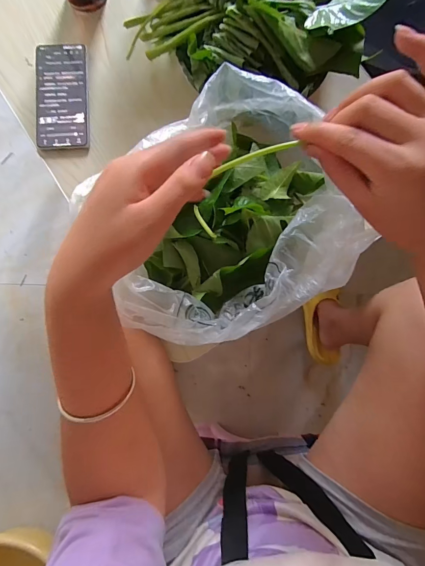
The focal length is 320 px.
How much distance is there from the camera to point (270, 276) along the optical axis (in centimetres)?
31.8

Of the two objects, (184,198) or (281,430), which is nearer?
(184,198)

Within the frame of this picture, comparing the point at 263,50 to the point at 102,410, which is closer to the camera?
the point at 102,410

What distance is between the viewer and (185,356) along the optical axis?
1.416ft

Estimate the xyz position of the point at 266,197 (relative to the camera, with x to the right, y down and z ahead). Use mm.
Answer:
(64, -101, 383)

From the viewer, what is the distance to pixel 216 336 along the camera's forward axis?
315 millimetres

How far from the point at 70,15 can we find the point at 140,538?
0.686 m

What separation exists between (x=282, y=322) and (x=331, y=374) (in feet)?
0.585

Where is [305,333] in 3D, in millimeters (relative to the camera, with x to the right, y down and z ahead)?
(241, 131, 843)

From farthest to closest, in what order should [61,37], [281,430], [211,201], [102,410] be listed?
1. [281,430]
2. [61,37]
3. [211,201]
4. [102,410]

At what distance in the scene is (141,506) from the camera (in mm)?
281

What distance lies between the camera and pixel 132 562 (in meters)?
0.247

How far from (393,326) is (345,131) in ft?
0.863

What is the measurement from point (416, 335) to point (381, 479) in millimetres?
178

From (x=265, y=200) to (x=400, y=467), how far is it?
339 mm

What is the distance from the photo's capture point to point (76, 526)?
25.9 centimetres

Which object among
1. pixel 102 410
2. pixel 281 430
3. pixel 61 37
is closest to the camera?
pixel 102 410

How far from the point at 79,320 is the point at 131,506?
0.578 feet

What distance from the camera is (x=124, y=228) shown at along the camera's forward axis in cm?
19.7

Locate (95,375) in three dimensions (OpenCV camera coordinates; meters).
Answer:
(-0.087, 0.069, 0.241)

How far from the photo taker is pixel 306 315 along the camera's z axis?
824mm

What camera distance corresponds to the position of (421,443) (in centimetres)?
34.5

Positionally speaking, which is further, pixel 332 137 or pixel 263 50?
pixel 263 50
